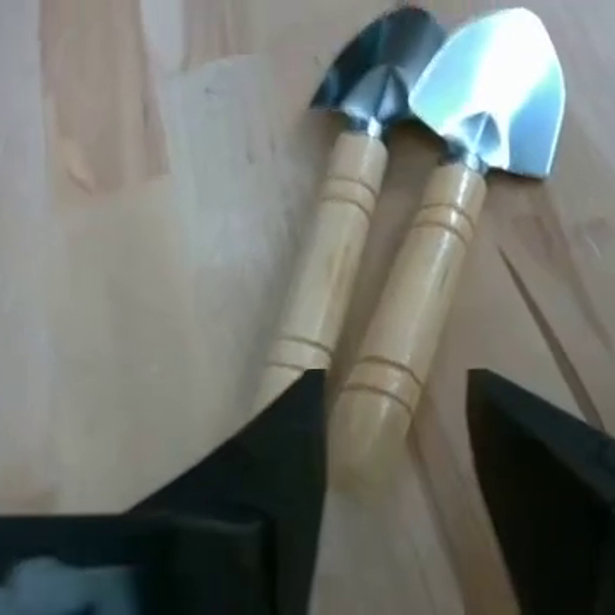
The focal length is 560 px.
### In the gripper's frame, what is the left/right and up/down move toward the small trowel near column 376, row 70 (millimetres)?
4 millimeters to the left, 63 millimeters up

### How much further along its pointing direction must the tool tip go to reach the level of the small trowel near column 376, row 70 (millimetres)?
86 millimeters

